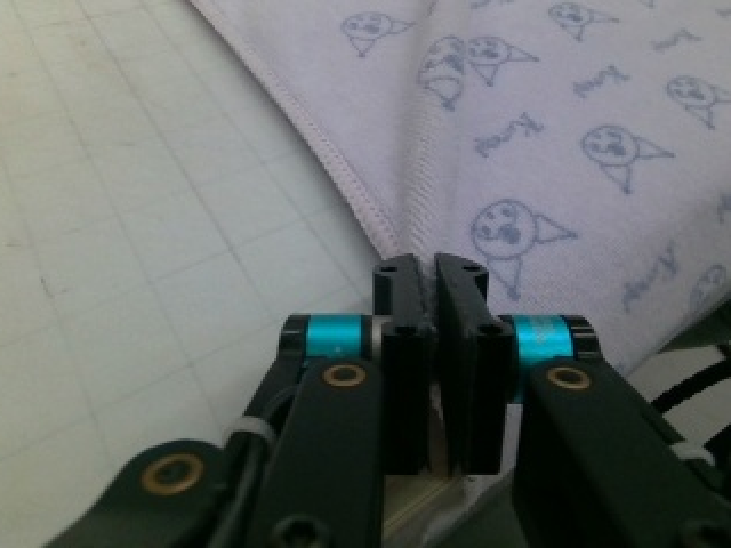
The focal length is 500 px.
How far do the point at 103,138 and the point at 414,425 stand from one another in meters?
0.121

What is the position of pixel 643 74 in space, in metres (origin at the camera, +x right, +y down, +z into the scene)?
(0.108, -0.078, 0.189)

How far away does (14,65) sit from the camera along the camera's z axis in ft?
0.518

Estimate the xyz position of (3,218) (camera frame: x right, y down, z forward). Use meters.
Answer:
(-0.089, -0.014, 0.123)

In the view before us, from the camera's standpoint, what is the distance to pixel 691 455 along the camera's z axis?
6.0 centimetres

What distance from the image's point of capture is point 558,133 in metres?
0.163

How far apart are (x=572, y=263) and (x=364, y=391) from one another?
0.078m

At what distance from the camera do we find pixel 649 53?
0.199m

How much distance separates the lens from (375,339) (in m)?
0.082

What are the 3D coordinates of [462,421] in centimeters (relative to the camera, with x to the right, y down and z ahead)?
(1.6, 2.4, 7.9)

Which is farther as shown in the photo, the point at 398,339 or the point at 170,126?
the point at 170,126

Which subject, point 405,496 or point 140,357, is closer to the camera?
point 405,496

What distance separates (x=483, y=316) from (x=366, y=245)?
0.047 meters

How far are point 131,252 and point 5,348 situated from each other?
0.105 feet

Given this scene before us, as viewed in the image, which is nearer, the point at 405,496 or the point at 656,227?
the point at 405,496

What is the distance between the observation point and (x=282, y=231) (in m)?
0.128

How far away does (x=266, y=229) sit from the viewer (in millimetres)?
128

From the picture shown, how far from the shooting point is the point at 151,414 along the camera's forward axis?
99 millimetres

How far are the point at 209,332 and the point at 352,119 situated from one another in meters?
0.082

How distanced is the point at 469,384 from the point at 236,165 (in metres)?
0.096

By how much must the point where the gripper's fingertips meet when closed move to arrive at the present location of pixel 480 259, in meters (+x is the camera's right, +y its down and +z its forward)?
(0.015, -0.011, 0.004)

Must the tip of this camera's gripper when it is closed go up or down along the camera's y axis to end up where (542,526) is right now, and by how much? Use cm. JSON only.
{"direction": "down", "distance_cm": 2.6}

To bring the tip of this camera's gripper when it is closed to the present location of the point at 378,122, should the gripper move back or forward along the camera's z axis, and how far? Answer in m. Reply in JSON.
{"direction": "forward", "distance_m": 0.043}

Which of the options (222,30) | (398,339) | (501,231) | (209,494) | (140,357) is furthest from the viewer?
(222,30)

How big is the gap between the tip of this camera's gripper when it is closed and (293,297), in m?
0.030

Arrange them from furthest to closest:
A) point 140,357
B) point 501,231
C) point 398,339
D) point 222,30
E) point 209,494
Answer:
point 222,30 > point 501,231 > point 140,357 > point 398,339 > point 209,494

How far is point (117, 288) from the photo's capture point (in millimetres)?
114
